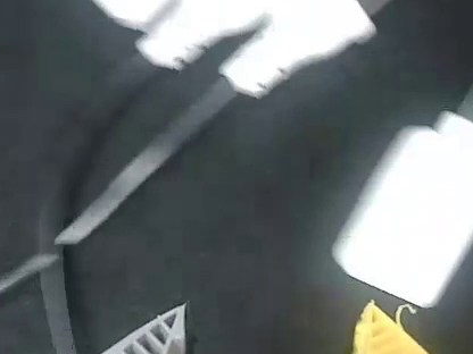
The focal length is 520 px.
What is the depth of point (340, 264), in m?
0.168
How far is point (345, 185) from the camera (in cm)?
16.1
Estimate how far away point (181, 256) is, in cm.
16.9
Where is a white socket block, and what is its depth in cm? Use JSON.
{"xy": [420, 215], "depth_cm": 14.2}
